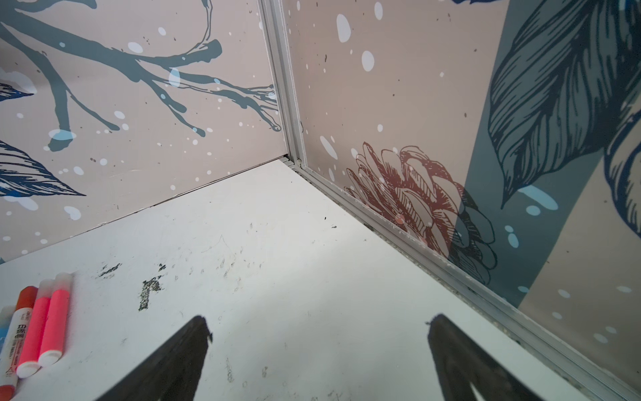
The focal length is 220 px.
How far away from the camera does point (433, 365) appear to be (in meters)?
0.190

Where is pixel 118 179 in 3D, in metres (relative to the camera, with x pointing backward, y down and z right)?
(-0.440, -0.031, -0.394)

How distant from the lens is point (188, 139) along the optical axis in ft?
1.570

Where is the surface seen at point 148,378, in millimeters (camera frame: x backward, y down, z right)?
(-63, 47, -48)

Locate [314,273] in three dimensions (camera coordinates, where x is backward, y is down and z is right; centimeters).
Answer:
(-27.8, 8.8, -0.6)

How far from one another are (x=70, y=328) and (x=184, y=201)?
0.233 metres

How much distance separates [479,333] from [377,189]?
0.754 ft

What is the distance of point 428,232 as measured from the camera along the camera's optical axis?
13.10 inches

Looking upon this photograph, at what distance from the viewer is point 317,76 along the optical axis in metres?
0.408

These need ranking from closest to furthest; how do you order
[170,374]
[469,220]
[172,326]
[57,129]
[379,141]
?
1. [170,374]
2. [172,326]
3. [469,220]
4. [379,141]
5. [57,129]

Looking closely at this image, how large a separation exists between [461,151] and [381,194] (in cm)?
15.7

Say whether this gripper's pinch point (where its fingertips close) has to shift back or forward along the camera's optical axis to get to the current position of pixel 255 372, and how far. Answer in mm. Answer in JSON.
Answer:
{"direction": "forward", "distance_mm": 107}

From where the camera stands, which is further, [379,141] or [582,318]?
[379,141]

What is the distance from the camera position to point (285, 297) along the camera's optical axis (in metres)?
0.256

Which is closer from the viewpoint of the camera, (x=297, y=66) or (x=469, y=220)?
(x=469, y=220)

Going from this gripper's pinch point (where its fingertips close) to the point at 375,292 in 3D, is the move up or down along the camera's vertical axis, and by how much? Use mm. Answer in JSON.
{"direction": "down", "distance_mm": 48}

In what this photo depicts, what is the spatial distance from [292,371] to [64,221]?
1.673ft

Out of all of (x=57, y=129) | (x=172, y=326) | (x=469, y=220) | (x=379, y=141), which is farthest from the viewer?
(x=57, y=129)

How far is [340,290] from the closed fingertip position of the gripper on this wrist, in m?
0.170

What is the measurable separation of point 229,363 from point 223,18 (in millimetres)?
523

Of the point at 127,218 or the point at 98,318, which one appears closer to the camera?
the point at 98,318

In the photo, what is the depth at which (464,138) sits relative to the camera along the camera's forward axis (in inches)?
9.24

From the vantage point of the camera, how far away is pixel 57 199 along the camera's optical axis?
403 mm

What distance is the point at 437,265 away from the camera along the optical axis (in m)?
0.322

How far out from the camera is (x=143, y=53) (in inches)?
15.50

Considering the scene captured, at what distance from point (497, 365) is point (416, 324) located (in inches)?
6.69

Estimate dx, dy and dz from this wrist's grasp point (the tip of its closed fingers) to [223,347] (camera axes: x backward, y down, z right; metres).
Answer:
(-0.127, 0.088, -0.094)
